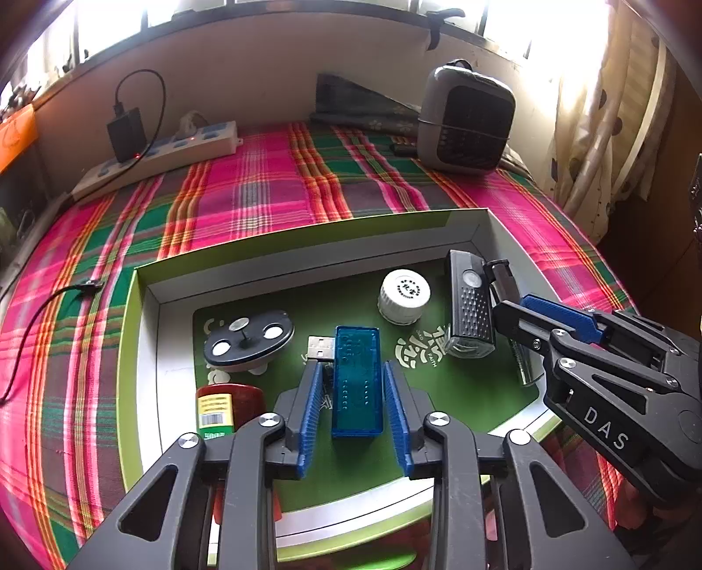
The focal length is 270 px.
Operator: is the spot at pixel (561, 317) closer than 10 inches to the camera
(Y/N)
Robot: Y
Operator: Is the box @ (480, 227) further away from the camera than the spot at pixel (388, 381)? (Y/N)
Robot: Y
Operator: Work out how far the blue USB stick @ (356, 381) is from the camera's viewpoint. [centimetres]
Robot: 11.4 centimetres
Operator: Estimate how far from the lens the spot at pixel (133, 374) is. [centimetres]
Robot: 9.3 centimetres
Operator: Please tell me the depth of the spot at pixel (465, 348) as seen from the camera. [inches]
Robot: 5.3 inches
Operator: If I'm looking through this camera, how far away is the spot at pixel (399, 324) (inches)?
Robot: 5.9 inches
